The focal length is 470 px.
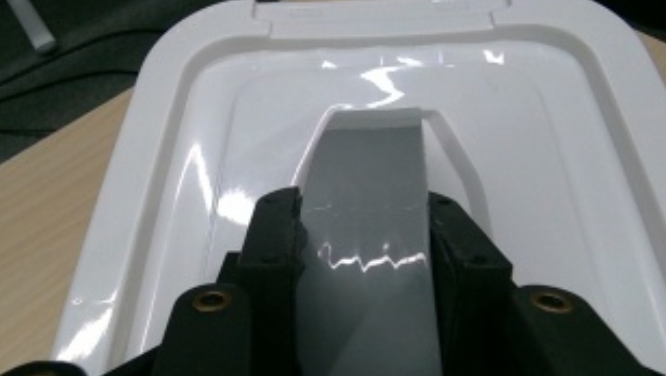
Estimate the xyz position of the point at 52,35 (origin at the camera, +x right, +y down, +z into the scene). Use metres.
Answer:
(-0.971, -0.529, 1.586)

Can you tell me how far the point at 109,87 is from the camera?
1408 millimetres

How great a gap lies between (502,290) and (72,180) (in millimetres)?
397

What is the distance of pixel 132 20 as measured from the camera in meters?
1.604

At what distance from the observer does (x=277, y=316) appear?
0.080 m

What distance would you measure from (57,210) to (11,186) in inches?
2.24

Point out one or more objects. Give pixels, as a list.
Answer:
- grey handle (370, 271)
- white lid (613, 150)

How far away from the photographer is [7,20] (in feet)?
5.427

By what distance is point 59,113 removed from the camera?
4.450 ft

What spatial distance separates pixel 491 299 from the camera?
0.081 m

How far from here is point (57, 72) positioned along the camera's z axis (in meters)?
1.466

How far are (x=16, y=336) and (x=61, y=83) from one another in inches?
53.52

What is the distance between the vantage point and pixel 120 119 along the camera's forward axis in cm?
42.6

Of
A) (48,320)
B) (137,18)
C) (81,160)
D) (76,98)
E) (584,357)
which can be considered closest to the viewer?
(584,357)

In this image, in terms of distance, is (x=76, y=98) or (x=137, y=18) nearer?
(x=76, y=98)

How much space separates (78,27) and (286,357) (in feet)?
6.087

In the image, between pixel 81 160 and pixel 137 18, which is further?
pixel 137 18

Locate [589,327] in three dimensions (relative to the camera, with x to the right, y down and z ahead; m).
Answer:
(0.037, 0.020, 0.069)
